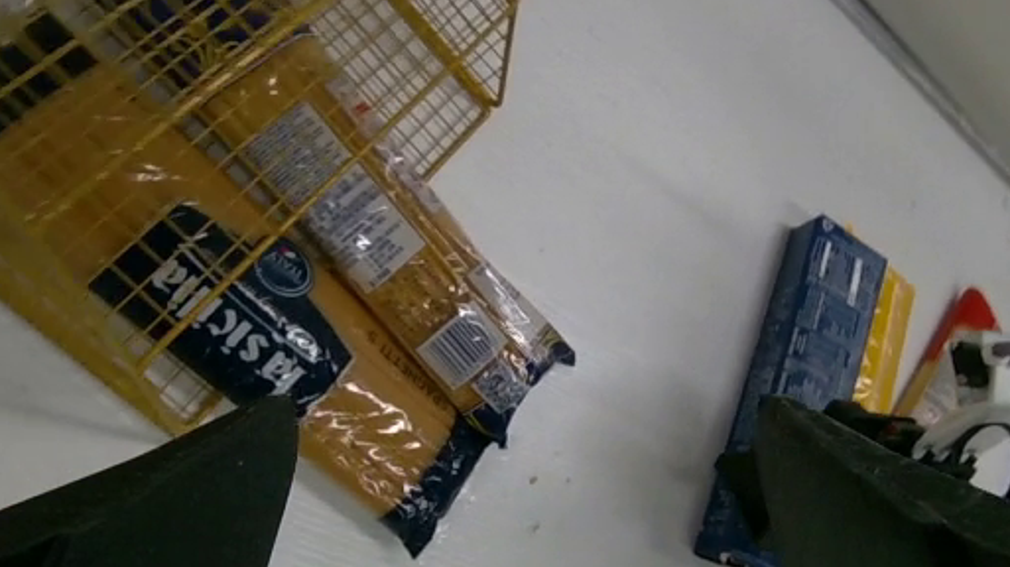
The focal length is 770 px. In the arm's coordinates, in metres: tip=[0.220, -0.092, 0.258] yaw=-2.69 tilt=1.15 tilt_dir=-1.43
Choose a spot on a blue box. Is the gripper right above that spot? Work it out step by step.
Blue box: pixel (814, 333)
Where the gripper would land: (234, 439)
Error right in the picture ≈ 0.375 m
Error up in the picture ≈ 0.074 m
Picture right, in the arm's axes = (cos(yaw), sin(yaw)) = (cos(-2.69), sin(-2.69)) = (-0.900, -0.436)
Picture up, in the arm's axes = (-sin(yaw), cos(yaw)) = (0.436, -0.900)
Move = error right × picture right + error up × picture up = 0.375 × (-0.900, -0.436) + 0.074 × (0.436, -0.900) = (-0.305, -0.230) m
New position = tip + move = (0.220, -0.092) + (-0.305, -0.230) = (-0.085, -0.322) m
Length of the move = √((-0.305)² + (-0.230)²) = 0.382 m
Lined up (within 0.02 m)? 0.382 ≥ 0.02, so no
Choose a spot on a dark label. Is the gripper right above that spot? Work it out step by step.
Dark label: pixel (258, 343)
Where the gripper would land: (234, 439)
Error right in the picture ≈ 0.001 m
Error up in the picture ≈ 0.041 m
Picture right, in the arm's axes = (cos(yaw), sin(yaw)) = (cos(-2.69), sin(-2.69)) = (-0.900, -0.436)
Picture up, in the arm's axes = (-sin(yaw), cos(yaw)) = (0.436, -0.900)
Move = error right × picture right + error up × picture up = 0.001 × (-0.900, -0.436) + 0.041 × (0.436, -0.900) = (0.017, -0.037) m
New position = tip + move = (0.220, -0.092) + (0.017, -0.037) = (0.237, -0.129) m
Length of the move = √(0.017² + (-0.037)²) = 0.041 m
Lined up (within 0.02 m)? 0.041 ≥ 0.02, so no
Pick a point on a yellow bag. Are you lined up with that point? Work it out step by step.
Yellow bag: pixel (158, 225)
Where the gripper would land: (234, 439)
Error right in the picture ≈ -0.043 m
Error up in the picture ≈ 0.088 m
Picture right, in the arm's axes = (cos(yaw), sin(yaw)) = (cos(-2.69), sin(-2.69)) = (-0.900, -0.436)
Picture up, in the arm's axes = (-sin(yaw), cos(yaw)) = (0.436, -0.900)
Move = error right × picture right + error up × picture up = -0.043 × (-0.900, -0.436) + 0.088 × (0.436, -0.900) = (0.077, -0.060) m
New position = tip + move = (0.220, -0.092) + (0.077, -0.060) = (0.297, -0.152) m
Length of the move = √(0.077² + (-0.060)²) = 0.098 m
Lined up (within 0.02 m)? 0.098 ≥ 0.02, so no
